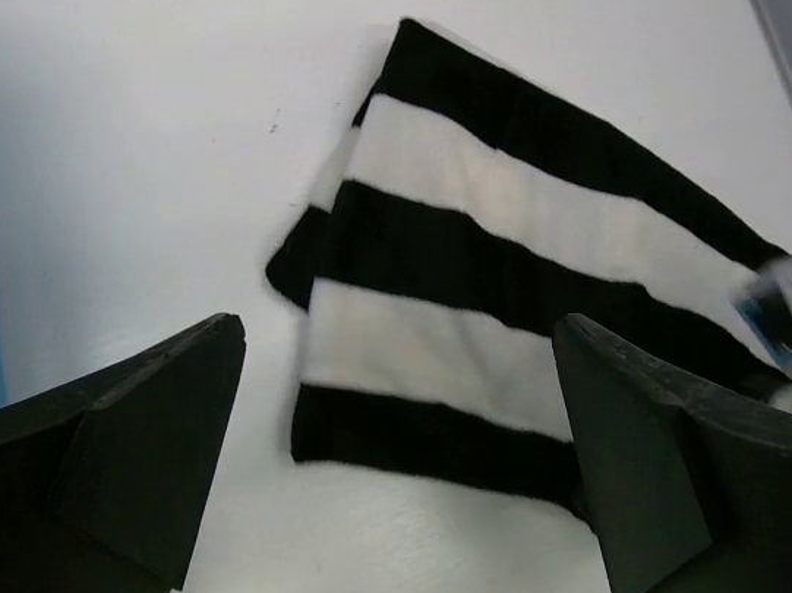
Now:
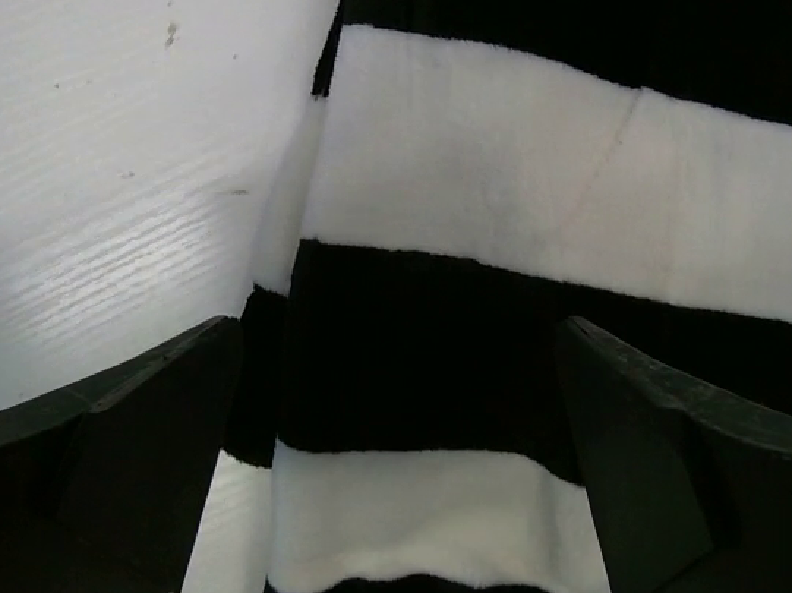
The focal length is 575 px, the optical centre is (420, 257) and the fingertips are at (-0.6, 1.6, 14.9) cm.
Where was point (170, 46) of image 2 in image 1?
[272, 133]
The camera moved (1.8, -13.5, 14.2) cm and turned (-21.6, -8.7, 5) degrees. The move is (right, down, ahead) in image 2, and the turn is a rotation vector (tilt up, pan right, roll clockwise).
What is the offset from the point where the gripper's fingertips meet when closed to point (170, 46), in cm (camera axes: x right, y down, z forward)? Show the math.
Match in image 1: (272, 133)
Lens distortion: small
Corrected for the turn = (272, 133) rotated by (21.6, 8.7, -5) degrees = (325, -106)
Shift in x = 325 - 170 = 155 px
Pixels from centre = 325 - 420 = -95 px
Depth = (focal length * move right - pixels from centre * move ahead) / shift = (575 * 1.8 - (-95) * 14.2) / 155 = (1035 - (-1349)) / 155 = 2384 / 155 = 15.4 cm
Right of the camera = (x - centre x) * depth / focal length = (170 - 420) * 15.4 / 575 = -6.7 cm
Down from the camera = (y - centre y) * depth / focal length = (46 - 257) * 15.4 / 575 = -5.7 cm
From the fingertips = (right, down, depth) - fingertips = (-6.7, -5.7, 15.4) - (-0.6, 1.6, 14.9) = (-6.1, -7.3, 0.5) cm
Would the fingertips close on that exact spot? no
